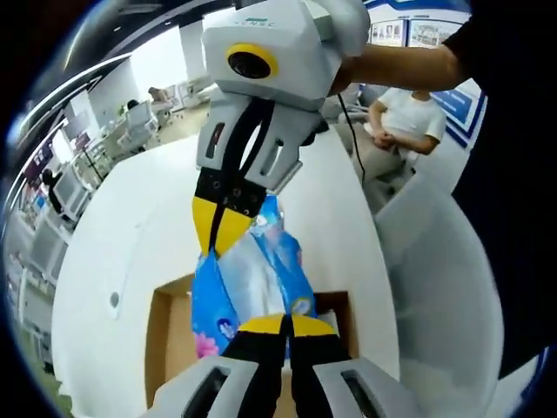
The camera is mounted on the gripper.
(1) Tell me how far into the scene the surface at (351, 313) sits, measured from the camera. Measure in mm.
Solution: About 190 mm
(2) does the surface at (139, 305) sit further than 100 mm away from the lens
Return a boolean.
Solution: True
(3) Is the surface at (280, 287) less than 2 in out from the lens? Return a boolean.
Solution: False
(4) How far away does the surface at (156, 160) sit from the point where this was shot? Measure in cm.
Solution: About 58.5 cm
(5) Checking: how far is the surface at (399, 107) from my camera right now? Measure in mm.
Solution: About 795 mm
